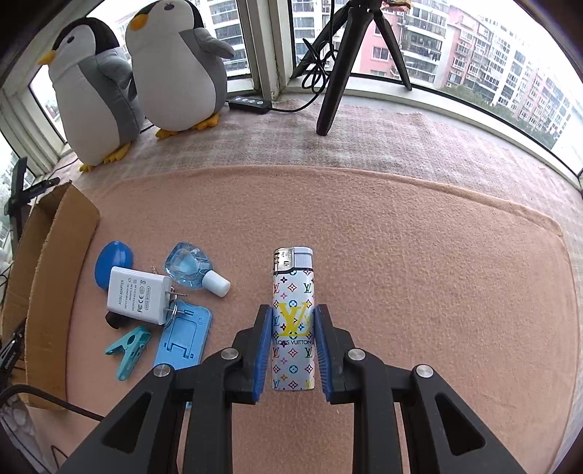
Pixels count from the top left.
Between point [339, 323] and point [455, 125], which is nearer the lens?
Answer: point [339, 323]
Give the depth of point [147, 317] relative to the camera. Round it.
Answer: roughly 13 centimetres
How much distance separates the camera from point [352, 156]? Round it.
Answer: roughly 21 centimetres
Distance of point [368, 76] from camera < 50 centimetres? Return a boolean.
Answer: true
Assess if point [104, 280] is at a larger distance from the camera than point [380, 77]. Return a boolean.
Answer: false
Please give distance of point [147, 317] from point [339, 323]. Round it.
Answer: roughly 13 centimetres
